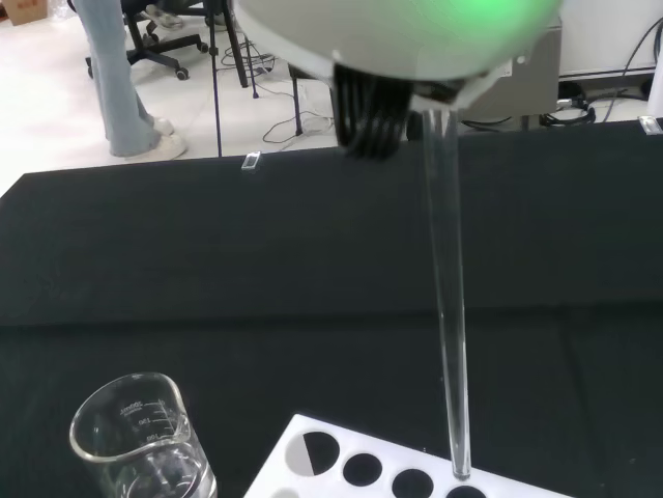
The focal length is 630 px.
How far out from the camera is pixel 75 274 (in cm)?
68.9

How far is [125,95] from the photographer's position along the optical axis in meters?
2.425

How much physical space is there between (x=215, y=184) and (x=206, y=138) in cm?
199.6

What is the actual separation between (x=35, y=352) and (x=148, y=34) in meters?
3.477

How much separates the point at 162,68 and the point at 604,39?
2259 millimetres

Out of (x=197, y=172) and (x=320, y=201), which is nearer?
(x=320, y=201)

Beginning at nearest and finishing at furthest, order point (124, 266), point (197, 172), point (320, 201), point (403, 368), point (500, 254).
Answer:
point (403, 368)
point (500, 254)
point (124, 266)
point (320, 201)
point (197, 172)

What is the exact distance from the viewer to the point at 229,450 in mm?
472

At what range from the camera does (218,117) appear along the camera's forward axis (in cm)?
281.4

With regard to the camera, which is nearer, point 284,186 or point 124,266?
point 124,266

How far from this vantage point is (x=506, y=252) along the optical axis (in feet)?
2.013

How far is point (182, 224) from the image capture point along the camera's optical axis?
739 millimetres

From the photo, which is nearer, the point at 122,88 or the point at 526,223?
the point at 526,223

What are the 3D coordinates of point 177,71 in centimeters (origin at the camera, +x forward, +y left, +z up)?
(333.0, 82.0, 93.6)

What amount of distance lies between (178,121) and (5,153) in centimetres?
73.6

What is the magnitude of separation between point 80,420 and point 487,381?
0.292m

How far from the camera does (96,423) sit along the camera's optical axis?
407 mm

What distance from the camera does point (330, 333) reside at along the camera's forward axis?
0.556 meters

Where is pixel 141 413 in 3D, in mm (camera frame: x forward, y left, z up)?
(430, 130, -110)

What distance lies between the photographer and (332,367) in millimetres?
524

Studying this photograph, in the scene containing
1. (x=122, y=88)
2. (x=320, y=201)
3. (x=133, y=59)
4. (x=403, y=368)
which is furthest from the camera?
(x=133, y=59)

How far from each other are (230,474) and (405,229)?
31.6 cm

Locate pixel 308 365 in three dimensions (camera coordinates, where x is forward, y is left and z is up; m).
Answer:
(0.529, 0.022, -0.097)
